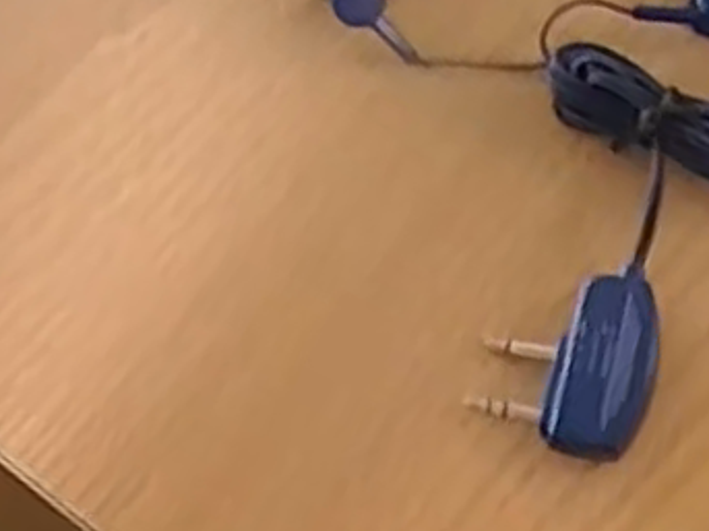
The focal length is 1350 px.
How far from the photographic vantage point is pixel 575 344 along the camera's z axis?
25.7cm

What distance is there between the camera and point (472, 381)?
0.264 meters

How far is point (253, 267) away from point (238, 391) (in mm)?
26

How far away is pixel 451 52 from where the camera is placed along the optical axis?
295 millimetres

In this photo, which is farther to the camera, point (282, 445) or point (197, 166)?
point (197, 166)

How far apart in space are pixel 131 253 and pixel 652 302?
108 millimetres

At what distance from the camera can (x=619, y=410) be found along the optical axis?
0.820 ft

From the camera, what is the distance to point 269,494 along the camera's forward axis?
0.262 m

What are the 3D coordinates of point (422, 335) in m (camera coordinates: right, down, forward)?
(0.014, 0.014, 0.268)

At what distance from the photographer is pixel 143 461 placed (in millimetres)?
271

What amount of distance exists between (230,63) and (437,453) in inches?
3.99

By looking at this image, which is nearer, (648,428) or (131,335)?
(648,428)

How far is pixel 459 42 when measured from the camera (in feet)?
0.970

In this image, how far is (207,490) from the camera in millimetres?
265

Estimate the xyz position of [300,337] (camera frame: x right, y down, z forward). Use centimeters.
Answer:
(-1.0, 1.4, 27.4)

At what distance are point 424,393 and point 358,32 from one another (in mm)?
84

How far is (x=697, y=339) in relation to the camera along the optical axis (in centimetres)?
26.0

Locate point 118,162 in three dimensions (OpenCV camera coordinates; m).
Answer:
(-0.050, -0.022, 0.298)

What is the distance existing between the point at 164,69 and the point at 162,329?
0.063m

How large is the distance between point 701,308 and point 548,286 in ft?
0.100

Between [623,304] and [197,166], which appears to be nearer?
[623,304]
